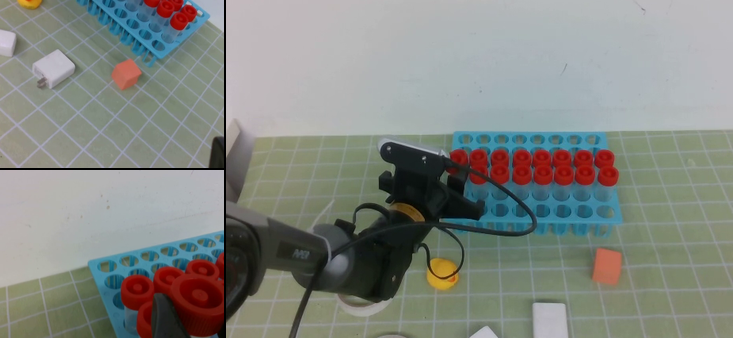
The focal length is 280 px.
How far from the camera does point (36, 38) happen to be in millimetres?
483

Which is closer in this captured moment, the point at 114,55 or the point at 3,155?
the point at 3,155

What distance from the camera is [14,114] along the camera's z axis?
40.5cm

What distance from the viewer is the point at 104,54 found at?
1.671ft

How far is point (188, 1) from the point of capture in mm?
619

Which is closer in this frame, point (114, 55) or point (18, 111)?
point (18, 111)

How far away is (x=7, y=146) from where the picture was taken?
0.380 meters

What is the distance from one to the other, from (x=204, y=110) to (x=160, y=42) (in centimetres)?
14.9

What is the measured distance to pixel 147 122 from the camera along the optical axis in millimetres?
463

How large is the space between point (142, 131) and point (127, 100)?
0.058m

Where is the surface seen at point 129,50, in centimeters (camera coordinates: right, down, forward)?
(3.4, -6.4, 53.1)

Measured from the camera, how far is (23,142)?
0.389 m

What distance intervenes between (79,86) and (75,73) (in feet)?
0.087

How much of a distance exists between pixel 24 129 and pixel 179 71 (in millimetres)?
306

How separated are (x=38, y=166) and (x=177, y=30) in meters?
0.313

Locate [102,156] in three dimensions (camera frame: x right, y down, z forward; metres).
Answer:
(-0.014, 0.107, 0.411)

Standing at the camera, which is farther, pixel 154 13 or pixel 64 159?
pixel 154 13

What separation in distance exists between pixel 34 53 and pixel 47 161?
180 millimetres

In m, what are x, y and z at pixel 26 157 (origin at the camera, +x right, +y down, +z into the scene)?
(-0.114, 0.099, 0.380)

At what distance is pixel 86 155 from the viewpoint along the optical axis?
0.405 meters

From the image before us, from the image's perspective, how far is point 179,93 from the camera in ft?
1.686
